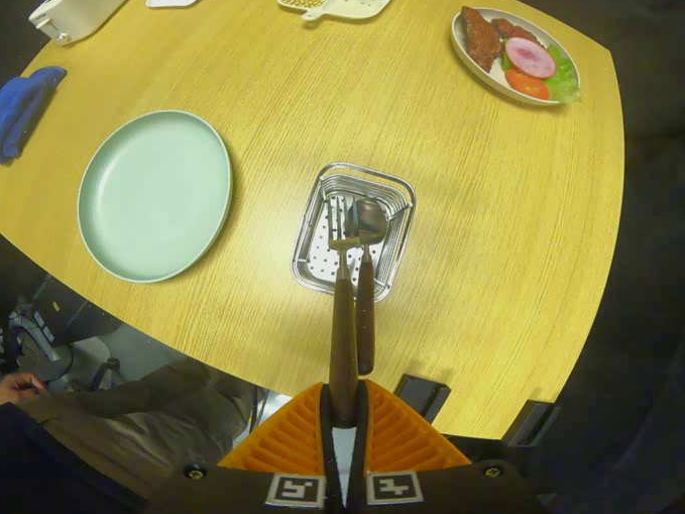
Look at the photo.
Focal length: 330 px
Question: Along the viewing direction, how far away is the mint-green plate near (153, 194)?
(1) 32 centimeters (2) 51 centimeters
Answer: 1

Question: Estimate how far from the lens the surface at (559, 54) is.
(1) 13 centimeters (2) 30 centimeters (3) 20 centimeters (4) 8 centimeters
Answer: 2

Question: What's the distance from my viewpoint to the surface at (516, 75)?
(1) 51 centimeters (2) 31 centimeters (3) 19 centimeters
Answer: 2

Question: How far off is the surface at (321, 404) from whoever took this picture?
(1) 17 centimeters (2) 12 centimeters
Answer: 2

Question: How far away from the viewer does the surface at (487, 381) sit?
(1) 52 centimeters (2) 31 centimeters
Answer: 2

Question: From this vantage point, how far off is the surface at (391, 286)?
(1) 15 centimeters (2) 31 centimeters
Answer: 2

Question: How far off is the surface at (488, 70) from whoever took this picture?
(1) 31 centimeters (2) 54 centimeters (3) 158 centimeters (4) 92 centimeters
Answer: 1

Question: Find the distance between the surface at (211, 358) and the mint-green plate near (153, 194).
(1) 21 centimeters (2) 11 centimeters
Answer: 1

